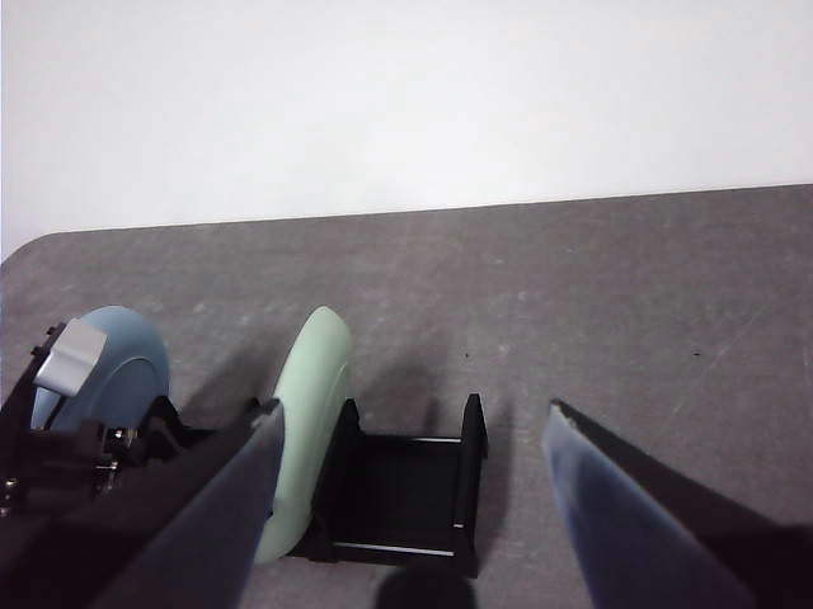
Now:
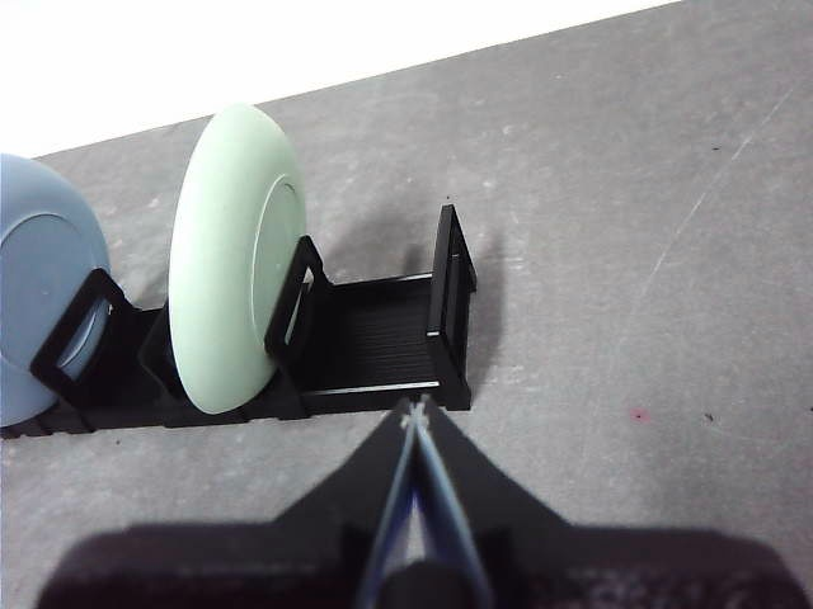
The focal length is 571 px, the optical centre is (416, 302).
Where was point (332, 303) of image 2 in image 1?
[361, 448]
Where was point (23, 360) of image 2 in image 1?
hidden
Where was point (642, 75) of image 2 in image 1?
[640, 264]
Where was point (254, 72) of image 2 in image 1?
[301, 194]
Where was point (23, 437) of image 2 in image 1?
hidden
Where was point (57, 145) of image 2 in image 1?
[106, 224]
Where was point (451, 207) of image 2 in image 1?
[476, 395]
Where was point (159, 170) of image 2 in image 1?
[204, 273]
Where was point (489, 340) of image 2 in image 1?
[496, 510]
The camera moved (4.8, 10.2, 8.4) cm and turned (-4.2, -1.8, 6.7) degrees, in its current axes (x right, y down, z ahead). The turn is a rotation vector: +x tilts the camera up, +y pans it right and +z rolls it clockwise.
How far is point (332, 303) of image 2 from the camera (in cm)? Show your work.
In image 1: (361, 448)
Lens distortion: small
With the camera's turn undone = (361, 448) rotated by (4.2, 1.8, -6.7) degrees = (394, 408)
Shift in y = 408 - 303 = 105 px
Pixels from centre = 408 - 302 = 106 px
Depth = (focal length · move down - pixels from centre · move ahead) / shift = (571 · 10.2 - 106 · 8.4) / 105 = (5824.2 - 890.4) / 105 = 4933.8 / 105 = 47.0 cm
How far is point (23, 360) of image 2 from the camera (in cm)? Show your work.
In image 1: hidden, so can't triangulate
Depth ≈ 41.0 cm
